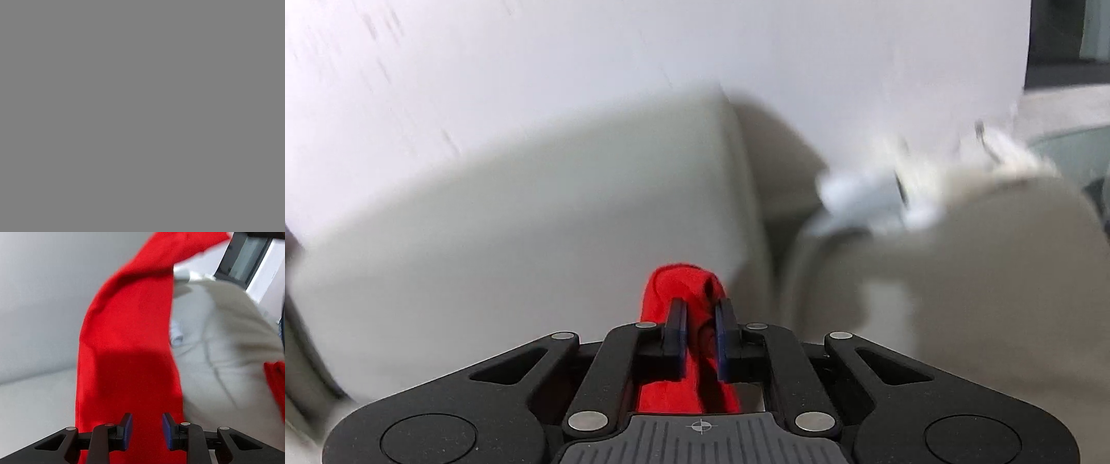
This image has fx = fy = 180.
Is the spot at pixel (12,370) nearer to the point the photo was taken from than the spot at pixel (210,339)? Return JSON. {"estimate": true}
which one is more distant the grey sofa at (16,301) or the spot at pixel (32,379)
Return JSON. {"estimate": "spot at pixel (32,379)"}
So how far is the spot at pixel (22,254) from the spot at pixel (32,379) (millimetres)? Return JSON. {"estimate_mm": 181}
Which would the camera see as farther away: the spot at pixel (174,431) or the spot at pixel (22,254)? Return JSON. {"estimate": "spot at pixel (22,254)"}
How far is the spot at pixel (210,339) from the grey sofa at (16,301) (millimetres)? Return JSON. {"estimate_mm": 311}
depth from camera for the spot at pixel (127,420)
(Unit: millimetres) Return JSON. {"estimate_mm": 108}
